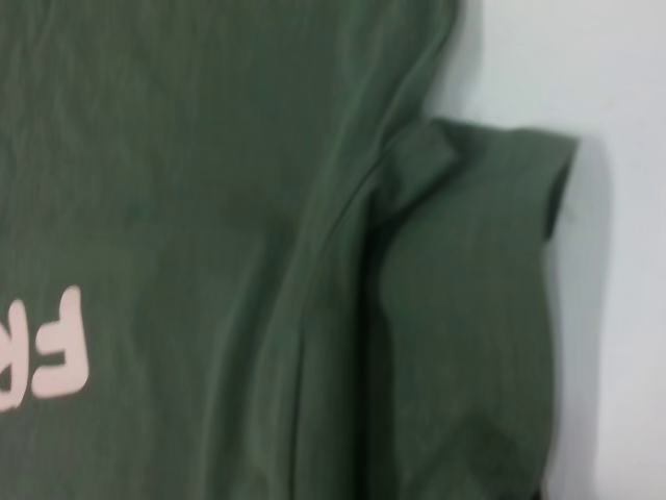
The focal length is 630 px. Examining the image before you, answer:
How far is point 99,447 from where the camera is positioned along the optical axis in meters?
0.270

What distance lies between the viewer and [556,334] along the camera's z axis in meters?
0.203

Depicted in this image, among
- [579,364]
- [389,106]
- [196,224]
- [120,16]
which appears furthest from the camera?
[120,16]

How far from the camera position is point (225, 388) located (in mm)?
245

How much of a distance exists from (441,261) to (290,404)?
70 millimetres

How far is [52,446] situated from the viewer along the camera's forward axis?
0.282 meters

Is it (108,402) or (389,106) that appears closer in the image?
(389,106)

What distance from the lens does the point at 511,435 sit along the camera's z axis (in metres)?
0.200

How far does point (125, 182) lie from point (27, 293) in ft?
0.243

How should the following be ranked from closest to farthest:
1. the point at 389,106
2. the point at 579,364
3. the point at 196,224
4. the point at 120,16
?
the point at 579,364, the point at 389,106, the point at 196,224, the point at 120,16

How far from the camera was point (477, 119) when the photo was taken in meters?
0.230

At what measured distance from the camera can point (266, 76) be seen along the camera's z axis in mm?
273

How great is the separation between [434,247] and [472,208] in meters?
0.019

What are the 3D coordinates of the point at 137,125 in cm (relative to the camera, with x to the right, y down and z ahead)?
(-9.5, -6.0, 30.2)

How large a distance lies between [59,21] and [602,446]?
332mm

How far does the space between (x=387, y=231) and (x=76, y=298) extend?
156mm

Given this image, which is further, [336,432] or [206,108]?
[206,108]

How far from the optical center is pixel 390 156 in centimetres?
22.8

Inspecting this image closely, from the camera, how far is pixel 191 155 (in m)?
0.281

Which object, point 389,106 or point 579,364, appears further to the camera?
point 389,106

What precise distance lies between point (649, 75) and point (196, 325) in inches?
7.47

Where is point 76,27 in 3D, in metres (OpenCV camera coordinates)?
(-0.139, -0.119, 0.338)

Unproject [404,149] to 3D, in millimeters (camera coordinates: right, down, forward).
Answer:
(24, -37, 227)
